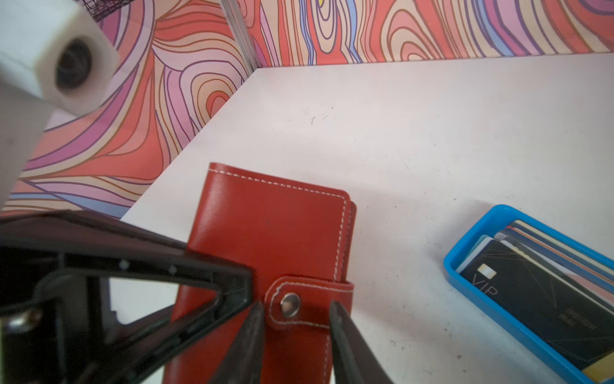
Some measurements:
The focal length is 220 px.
The z-distance from the camera to pixel (x=547, y=64) is 35.8 centimeters.
The z-distance from the camera to pixel (x=213, y=252) is 9.2 centimeters.
The z-distance from the camera to pixel (x=329, y=264) is 10.3 centimeters.
